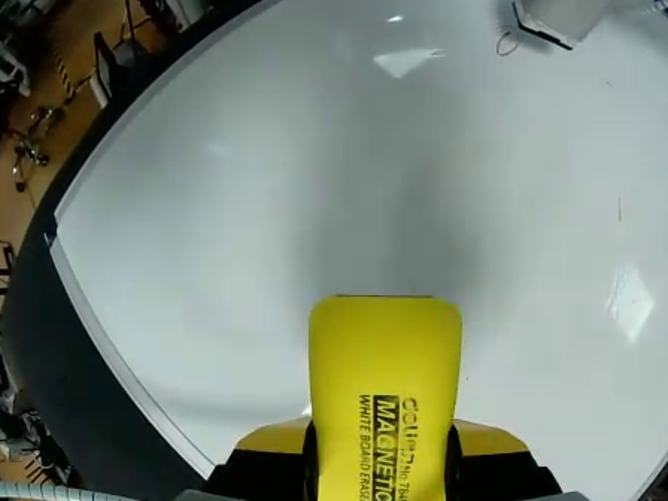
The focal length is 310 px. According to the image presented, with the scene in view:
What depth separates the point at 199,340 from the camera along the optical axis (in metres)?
0.171

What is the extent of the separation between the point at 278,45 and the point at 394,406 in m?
0.230

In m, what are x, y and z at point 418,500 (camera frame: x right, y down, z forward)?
(0.024, 0.079, 0.074)

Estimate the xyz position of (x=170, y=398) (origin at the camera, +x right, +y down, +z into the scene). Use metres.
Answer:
(-0.111, 0.091, 0.169)

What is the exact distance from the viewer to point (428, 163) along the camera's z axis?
172mm

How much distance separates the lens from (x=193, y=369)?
17.0 centimetres

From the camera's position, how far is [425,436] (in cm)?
8.6

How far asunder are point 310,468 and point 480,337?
125mm

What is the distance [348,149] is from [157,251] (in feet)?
0.436

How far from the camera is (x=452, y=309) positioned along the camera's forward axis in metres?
0.094

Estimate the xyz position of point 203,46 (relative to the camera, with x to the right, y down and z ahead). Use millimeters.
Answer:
(-109, -163, 197)

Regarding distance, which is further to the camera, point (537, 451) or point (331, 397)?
point (537, 451)

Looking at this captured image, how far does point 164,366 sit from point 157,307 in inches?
1.45

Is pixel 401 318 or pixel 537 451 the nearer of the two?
pixel 401 318

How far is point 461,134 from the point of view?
0.565 feet

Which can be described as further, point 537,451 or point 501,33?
point 501,33

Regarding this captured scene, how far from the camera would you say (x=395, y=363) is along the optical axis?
0.299ft

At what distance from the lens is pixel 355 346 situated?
0.094m

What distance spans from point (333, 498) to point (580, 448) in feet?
0.661

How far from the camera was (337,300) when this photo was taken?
98 mm

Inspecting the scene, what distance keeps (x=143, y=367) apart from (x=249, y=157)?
0.151m
